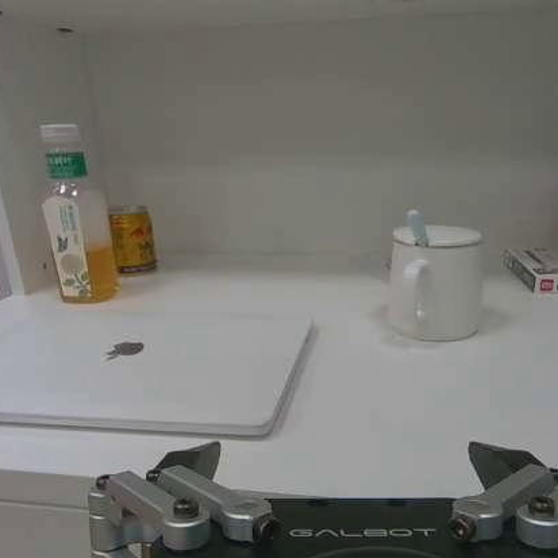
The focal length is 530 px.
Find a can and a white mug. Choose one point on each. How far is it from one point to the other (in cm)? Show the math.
Can: at (129, 220), depth ≈ 71.1 cm
White mug: at (434, 306), depth ≈ 48.9 cm
Gap across the image ≈ 38.2 cm
Depth gap = 71.1 - 48.9 = 22.2 cm
Straight-line distance = √(gap across the image² + depth gap²) = √(38.2² + 22.2²) = 44.2 cm
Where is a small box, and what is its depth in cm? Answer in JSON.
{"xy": [539, 268], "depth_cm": 64.9}
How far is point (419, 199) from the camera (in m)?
0.782
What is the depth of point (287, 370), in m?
0.425
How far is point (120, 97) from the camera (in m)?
0.791
